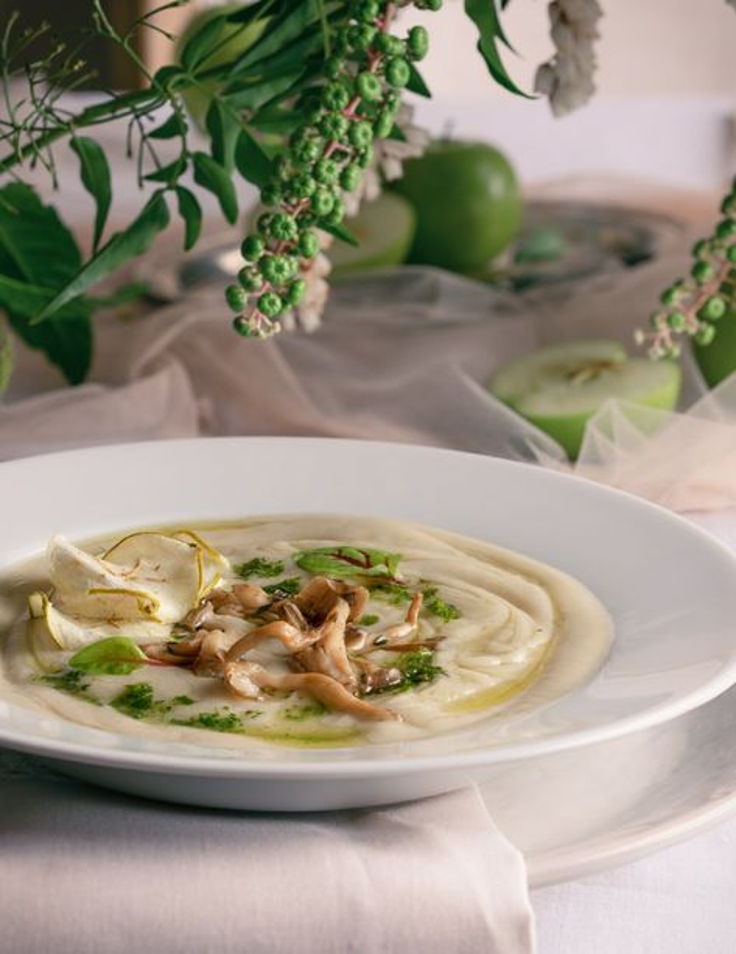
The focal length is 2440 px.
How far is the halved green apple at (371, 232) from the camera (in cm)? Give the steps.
Edges: (333, 242), (412, 241)
Real size ≈ 4.2 cm
Apparent size = √((412 − 333)² + (242 − 241)²) = 79 px
Distance from the camera = focal length × real size / apparent size = 2440 × 4.2 / 79 = 129.7 cm
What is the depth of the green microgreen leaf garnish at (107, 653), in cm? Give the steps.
Edges: (68, 660), (147, 660)
Real size ≈ 2.4 cm
Apparent size = 147 − 68 = 79 px
Distance from the camera = focal length × real size / apparent size = 2440 × 2.4 / 79 = 74.1 cm
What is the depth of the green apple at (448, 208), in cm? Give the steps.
Edges: (457, 139), (457, 272)
Real size ≈ 7.2 cm
Apparent size = 272 − 139 = 133 px
Distance from the camera = focal length × real size / apparent size = 2440 × 7.2 / 133 = 132.1 cm
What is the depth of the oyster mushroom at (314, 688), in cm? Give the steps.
Edges: (222, 680), (395, 712)
Real size ≈ 5.3 cm
Apparent size = √((395 − 222)² + (712 − 680)²) = 176 px
Distance from the camera = focal length × real size / apparent size = 2440 × 5.3 / 176 = 73.5 cm
